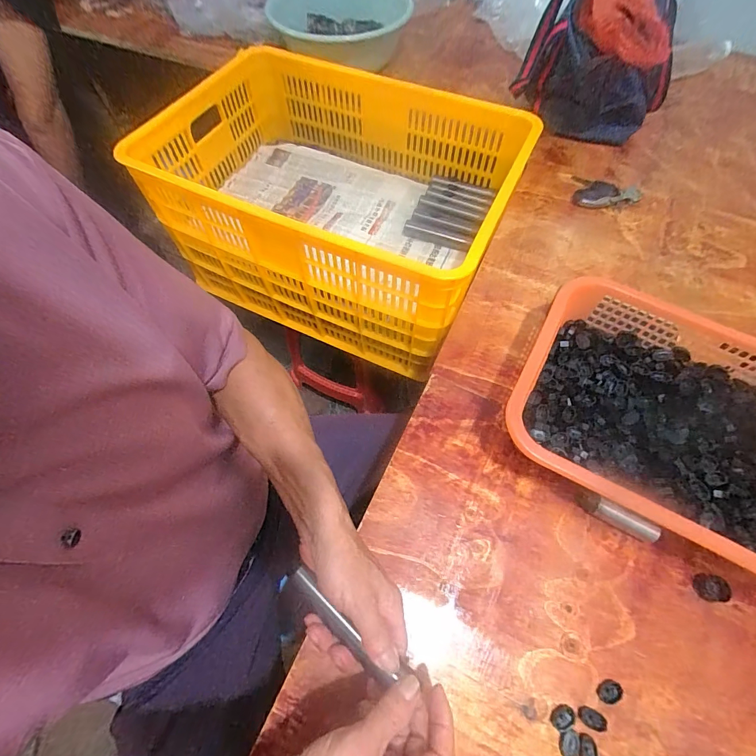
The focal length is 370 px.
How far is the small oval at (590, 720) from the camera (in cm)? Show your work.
Opposite edges: (578, 709), (606, 729)
Physical size ~ 3.2 cm
Apparent size = sqrt((606 - 578)**2 + (729 - 709)**2) = 34 px
Depth = focal length * physical size / apparent size = 370 * 3.2 / 34 = 34.8 cm
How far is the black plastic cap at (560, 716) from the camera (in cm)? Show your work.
Opposite edges: (562, 704), (562, 731)
Physical size ~ 2.5 cm
Apparent size = 731 - 704 = 27 px
Depth = focal length * physical size / apparent size = 370 * 2.5 / 27 = 34.3 cm
